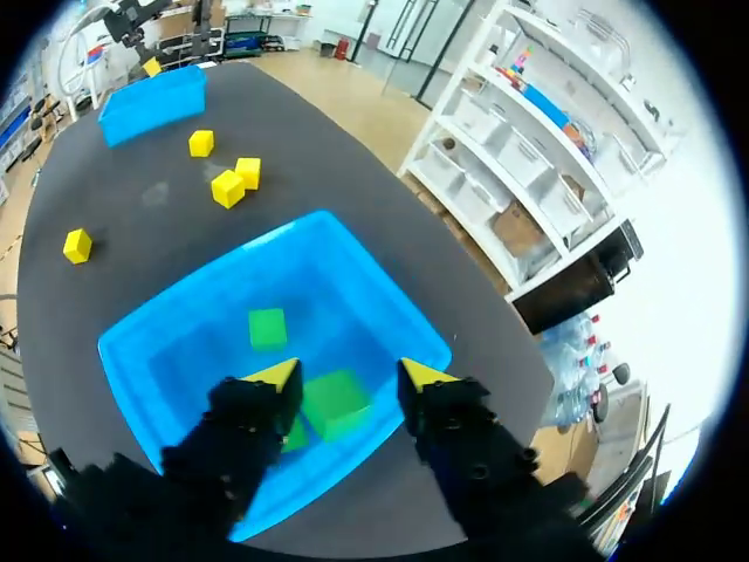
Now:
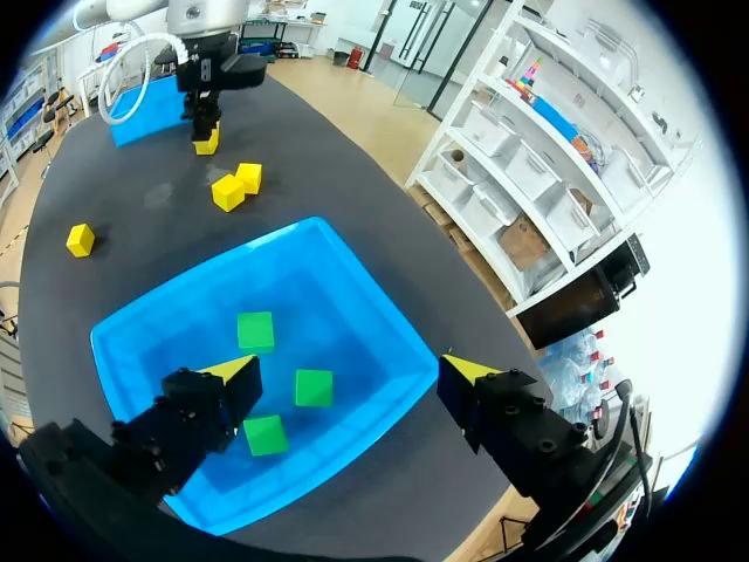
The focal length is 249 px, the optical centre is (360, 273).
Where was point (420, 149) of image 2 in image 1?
[411, 138]
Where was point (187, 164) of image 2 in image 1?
[183, 162]
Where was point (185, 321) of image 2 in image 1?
[194, 323]
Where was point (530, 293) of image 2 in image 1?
[525, 278]
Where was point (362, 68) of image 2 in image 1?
[349, 59]
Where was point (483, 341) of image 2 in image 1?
[487, 327]
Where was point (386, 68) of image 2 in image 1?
[374, 58]
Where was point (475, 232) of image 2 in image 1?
[468, 219]
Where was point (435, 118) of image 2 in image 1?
[425, 107]
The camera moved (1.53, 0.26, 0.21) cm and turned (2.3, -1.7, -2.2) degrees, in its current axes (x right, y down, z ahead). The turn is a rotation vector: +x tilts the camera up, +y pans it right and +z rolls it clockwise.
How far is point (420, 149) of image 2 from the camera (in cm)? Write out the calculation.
In image 1: (411, 138)
Lens distortion: too large to triangulate
Estimated depth ≈ 197.7 cm
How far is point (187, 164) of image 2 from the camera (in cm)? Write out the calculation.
In image 1: (183, 162)
Lens distortion: too large to triangulate
Estimated depth ≈ 28.6 cm
